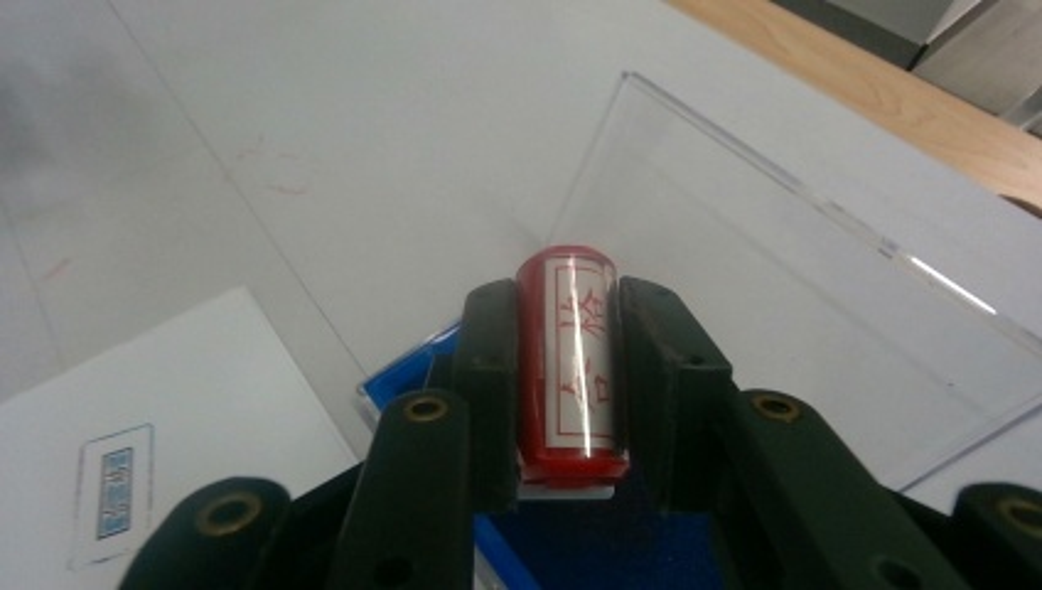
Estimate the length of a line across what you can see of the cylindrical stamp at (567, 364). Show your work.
True size ≈ 4.4 cm
Edges: (561, 246), (574, 487)
Size in the image = √((574 − 561)² + (487 − 246)²) = 241 px
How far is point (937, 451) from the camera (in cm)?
19.6
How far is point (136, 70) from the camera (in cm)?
31.0
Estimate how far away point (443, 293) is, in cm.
23.0
